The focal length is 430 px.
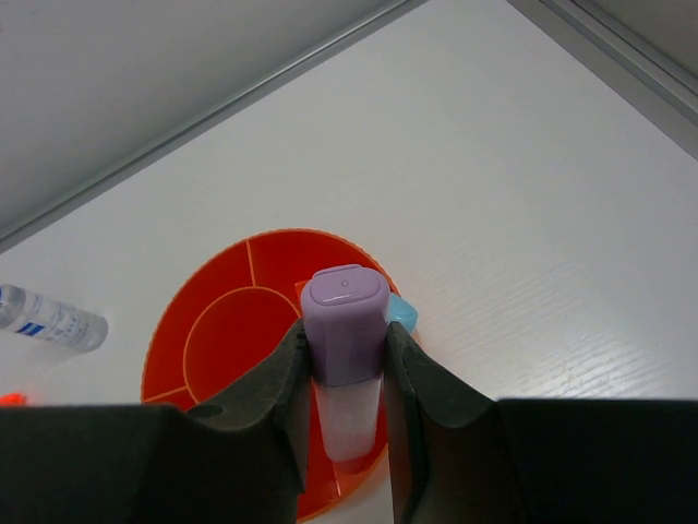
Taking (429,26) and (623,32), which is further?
(429,26)

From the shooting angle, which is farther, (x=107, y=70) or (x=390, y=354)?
(x=107, y=70)

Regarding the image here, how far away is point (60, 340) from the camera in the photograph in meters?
0.334

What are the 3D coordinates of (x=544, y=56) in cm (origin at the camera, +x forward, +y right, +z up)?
(35.8, 16.0, 17.6)

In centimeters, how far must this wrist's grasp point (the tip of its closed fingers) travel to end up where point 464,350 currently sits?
15.5

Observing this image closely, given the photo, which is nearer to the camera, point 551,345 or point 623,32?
point 551,345

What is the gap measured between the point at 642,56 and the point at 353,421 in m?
0.382

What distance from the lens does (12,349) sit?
38.9 cm

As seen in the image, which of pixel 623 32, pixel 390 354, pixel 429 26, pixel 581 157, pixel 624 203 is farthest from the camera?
pixel 429 26

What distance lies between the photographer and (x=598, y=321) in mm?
266

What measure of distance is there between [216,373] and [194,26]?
361 mm

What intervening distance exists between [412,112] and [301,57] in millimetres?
167

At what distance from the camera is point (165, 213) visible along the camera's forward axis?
0.405 metres

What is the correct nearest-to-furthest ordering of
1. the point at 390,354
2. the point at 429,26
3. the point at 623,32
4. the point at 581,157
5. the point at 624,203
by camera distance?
1. the point at 390,354
2. the point at 624,203
3. the point at 581,157
4. the point at 623,32
5. the point at 429,26

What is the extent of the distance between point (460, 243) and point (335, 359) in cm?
20.9

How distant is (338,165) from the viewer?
371 mm

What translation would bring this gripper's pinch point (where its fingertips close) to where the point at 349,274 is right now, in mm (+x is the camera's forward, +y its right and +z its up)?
(-29, 1, 21)

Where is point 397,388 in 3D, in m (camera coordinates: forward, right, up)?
(0.095, 0.010, -0.027)

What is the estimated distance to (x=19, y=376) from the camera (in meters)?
0.375

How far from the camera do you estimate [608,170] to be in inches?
11.94

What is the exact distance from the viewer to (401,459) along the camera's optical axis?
8.8 centimetres

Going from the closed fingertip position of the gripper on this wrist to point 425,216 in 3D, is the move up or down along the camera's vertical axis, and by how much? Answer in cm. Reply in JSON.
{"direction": "up", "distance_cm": 6.0}

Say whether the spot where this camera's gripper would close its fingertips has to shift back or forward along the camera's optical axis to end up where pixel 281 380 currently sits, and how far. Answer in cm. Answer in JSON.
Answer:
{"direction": "back", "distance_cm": 5.6}

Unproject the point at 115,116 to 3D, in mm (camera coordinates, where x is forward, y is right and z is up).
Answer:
(450, -254, 157)

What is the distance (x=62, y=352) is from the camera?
14.66 inches

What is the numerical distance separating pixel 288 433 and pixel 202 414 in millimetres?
17

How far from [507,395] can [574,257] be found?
10.3cm
